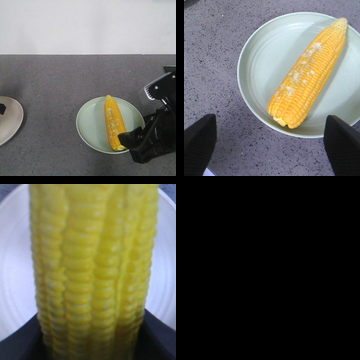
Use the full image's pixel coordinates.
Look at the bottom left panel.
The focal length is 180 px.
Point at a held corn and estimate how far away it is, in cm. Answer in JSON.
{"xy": [95, 276], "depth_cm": 6.6}
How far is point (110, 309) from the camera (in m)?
0.070
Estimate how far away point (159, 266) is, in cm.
16.7
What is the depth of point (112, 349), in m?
0.078
